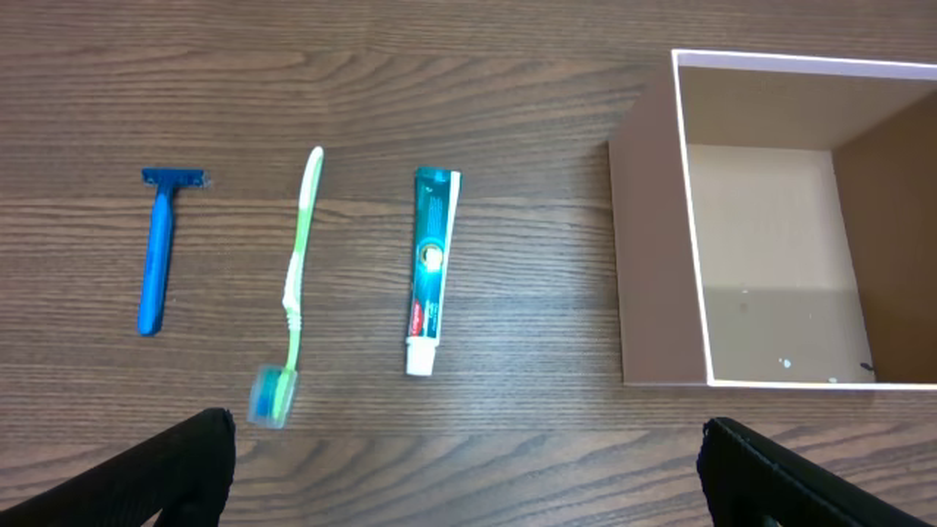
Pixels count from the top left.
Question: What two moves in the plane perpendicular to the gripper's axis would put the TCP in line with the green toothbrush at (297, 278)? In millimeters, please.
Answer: left by 114 mm, down by 75 mm

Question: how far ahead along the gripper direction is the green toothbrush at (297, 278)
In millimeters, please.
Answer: 208 mm

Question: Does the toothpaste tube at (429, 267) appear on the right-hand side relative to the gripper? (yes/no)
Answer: no

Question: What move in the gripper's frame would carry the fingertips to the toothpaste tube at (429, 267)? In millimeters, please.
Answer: left by 26 mm, down by 66 mm, forward by 208 mm

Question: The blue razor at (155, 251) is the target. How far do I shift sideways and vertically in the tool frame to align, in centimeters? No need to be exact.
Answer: left by 20 cm, down by 5 cm

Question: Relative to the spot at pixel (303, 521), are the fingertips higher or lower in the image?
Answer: higher

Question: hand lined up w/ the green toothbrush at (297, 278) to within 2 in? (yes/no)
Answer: no

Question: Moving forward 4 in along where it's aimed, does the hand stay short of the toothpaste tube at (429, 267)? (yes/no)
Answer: yes

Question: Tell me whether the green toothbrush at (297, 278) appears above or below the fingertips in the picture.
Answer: above

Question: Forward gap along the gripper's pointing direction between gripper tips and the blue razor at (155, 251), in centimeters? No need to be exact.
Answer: 21 cm

